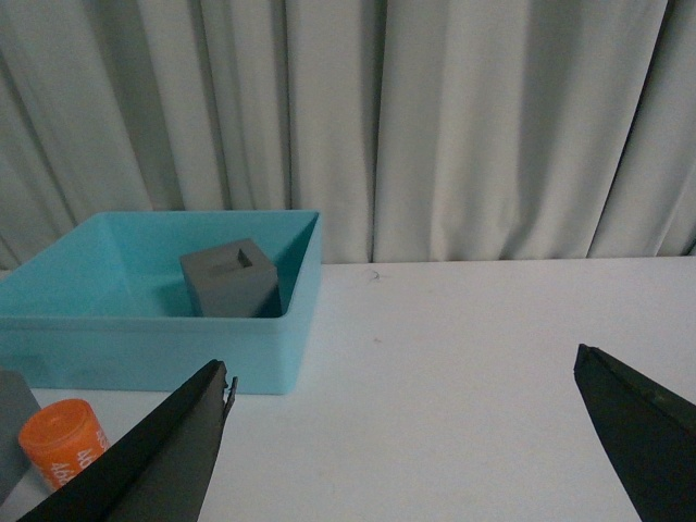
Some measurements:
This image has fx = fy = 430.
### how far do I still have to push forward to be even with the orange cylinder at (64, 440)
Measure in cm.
12.4 cm.

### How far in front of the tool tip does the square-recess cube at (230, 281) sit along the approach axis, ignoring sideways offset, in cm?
32.4 cm.

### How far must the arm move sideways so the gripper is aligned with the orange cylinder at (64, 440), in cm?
Left: 20.9 cm.

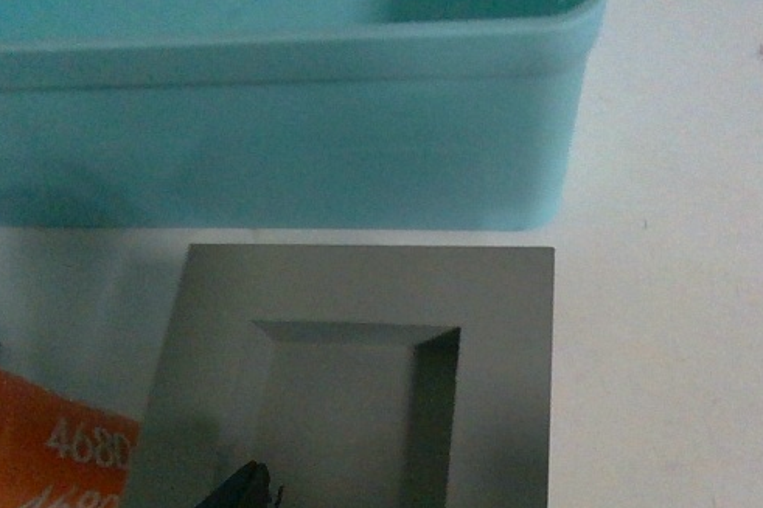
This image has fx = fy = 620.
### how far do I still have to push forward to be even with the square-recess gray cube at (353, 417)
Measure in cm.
3.7 cm.

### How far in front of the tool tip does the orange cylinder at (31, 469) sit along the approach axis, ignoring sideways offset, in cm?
3.5 cm.

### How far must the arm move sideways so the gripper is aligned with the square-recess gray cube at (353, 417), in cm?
Left: 2.9 cm.

